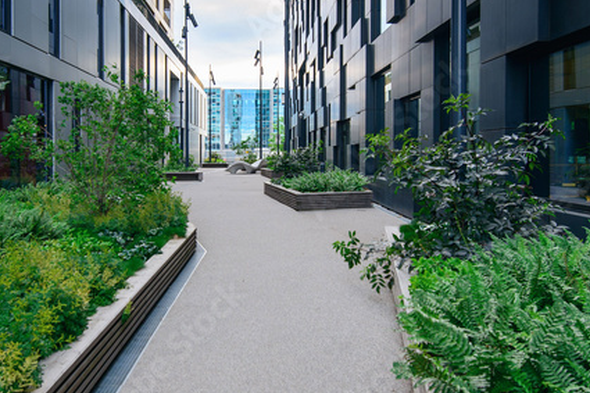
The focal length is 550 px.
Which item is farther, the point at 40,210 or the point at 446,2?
the point at 446,2

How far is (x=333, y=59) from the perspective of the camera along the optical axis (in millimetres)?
27574

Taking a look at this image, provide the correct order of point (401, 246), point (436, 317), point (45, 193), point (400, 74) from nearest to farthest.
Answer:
point (436, 317), point (401, 246), point (45, 193), point (400, 74)

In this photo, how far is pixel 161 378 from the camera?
16.7 feet

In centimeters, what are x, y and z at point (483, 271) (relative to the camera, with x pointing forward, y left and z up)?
(514, -163, -66)

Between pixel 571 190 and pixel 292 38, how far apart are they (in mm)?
36791

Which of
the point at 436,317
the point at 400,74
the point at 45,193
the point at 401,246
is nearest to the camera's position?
the point at 436,317

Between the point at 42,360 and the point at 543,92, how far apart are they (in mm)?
8992

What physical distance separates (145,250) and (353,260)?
332cm

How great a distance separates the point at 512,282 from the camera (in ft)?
14.9

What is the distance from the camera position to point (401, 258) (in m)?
7.48

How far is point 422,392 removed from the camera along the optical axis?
417cm

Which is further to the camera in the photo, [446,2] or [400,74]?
[400,74]

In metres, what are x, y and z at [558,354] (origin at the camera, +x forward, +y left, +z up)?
(3.33, -1.46, -0.89)

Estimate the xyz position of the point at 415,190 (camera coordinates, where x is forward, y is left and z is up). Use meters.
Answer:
(6.93, -1.42, 0.08)

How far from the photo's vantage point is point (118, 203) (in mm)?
10842

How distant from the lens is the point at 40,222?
26.0 feet

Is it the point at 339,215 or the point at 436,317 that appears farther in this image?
the point at 339,215

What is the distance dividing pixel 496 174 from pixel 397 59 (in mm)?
11284

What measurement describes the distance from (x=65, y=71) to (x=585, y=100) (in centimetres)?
1573

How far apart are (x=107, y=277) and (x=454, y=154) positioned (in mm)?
4395

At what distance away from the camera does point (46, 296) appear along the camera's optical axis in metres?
4.67

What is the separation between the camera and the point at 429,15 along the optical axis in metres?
13.9
